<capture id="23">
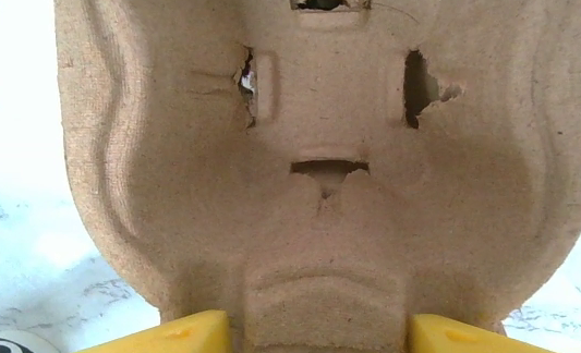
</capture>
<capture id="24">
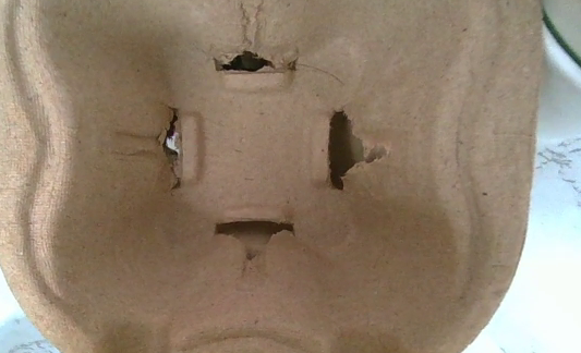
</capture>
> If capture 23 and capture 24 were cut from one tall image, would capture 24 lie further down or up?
up
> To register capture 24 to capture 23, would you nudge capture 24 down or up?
up
